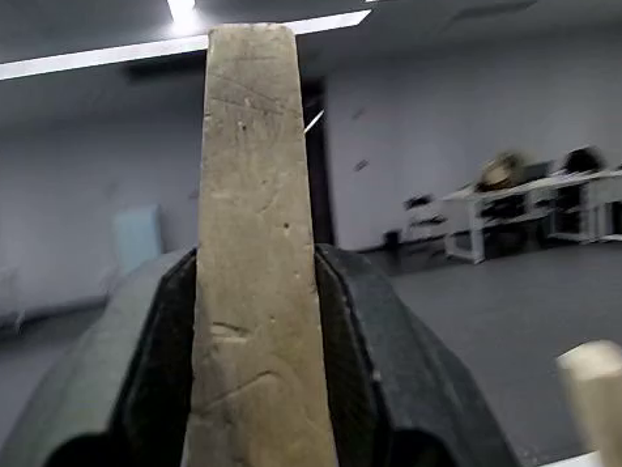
Tell me how far it is between the spot at pixel (362, 318) and the spot at pixel (314, 465). Give it in inches. Reply in plain English.
Answer: A string stretched from the spot at pixel (362, 318) to the spot at pixel (314, 465) would measure 1.6 inches.
Tell me how far it is between the spot at pixel (391, 321) and the spot at pixel (484, 432). Give it in inches. Reply in plain English.
Answer: A string stretched from the spot at pixel (391, 321) to the spot at pixel (484, 432) would measure 0.8 inches.
Tell me how far it is between the spot at pixel (267, 161) and the spot at pixel (281, 428). Give it in inches. Reply in plain English.
Answer: A string stretched from the spot at pixel (267, 161) to the spot at pixel (281, 428) would measure 2.6 inches.
How far is the spot at pixel (391, 321) from where the picture was taken? Give it in inches. Reply in plain English.
Answer: The distance between the lens and the spot at pixel (391, 321) is 2.6 inches.
What distance separates the spot at pixel (281, 428) from the camera? Give it in inches. Reply in plain English.
Answer: The spot at pixel (281, 428) is at a depth of 3.4 inches.
Is the spot at pixel (314, 465) set back farther from the camera than the spot at pixel (484, 432)?
Answer: Yes.
